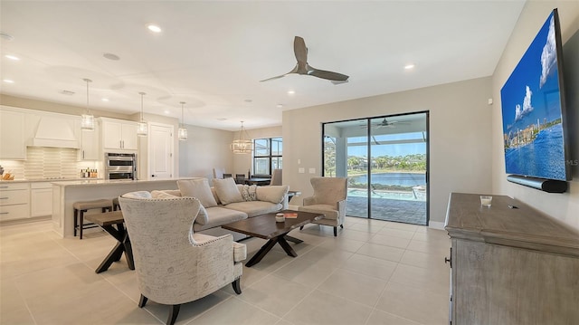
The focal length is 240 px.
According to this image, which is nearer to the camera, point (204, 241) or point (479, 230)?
point (479, 230)

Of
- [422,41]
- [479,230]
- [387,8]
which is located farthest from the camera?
[422,41]

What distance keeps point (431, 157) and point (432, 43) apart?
2398mm

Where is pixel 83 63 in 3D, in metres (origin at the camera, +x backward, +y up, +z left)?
(-3.62, 1.49, 3.11)

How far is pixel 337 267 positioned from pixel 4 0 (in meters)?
4.34

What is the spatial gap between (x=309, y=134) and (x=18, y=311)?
220 inches

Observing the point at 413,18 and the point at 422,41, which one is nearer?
the point at 413,18

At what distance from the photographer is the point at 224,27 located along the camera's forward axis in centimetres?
271

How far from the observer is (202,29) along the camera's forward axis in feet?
9.00

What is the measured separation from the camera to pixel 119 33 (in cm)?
279

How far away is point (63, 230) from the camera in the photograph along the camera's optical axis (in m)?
4.03

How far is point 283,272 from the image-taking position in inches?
108

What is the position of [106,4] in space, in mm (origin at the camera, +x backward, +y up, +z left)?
(-2307, 1527, 1767)

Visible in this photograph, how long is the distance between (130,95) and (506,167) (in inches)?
261

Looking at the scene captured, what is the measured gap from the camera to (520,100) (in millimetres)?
1914

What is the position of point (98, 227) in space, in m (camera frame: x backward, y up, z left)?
(-4.53, -1.23, 3.62)

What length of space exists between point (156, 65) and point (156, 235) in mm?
2987

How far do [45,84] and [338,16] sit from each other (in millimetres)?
5539

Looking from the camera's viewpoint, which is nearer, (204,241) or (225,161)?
(204,241)

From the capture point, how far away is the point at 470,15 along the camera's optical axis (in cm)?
251

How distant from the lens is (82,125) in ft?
13.5

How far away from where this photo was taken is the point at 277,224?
3.10 metres

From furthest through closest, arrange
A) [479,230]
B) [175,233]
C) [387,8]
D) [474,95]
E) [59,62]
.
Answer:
[474,95]
[59,62]
[387,8]
[175,233]
[479,230]
